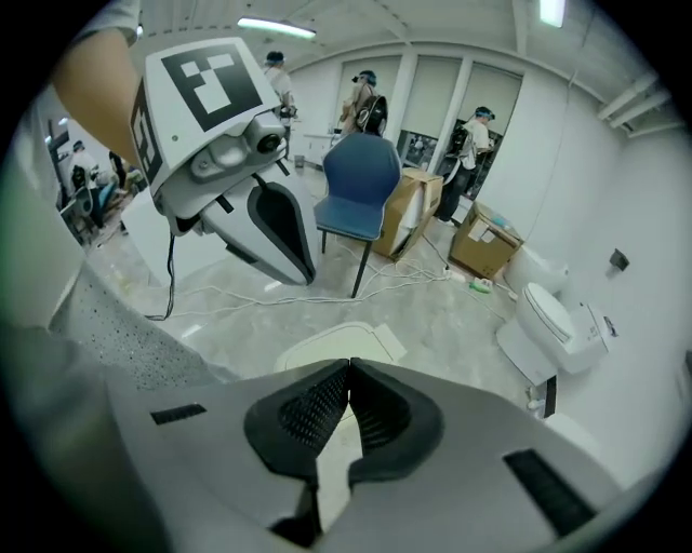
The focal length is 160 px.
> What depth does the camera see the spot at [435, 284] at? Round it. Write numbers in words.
One hundred twenty-five centimetres.
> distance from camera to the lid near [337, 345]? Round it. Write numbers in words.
Forty-one centimetres.
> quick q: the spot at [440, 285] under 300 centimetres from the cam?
Yes.
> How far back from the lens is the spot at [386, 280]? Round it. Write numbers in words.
One hundred twenty centimetres.
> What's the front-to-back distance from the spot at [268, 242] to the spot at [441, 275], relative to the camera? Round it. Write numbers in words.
One hundred twenty-two centimetres.
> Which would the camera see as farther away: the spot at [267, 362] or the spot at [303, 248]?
The spot at [267, 362].
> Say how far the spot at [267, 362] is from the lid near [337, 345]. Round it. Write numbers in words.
Fifty-two centimetres.
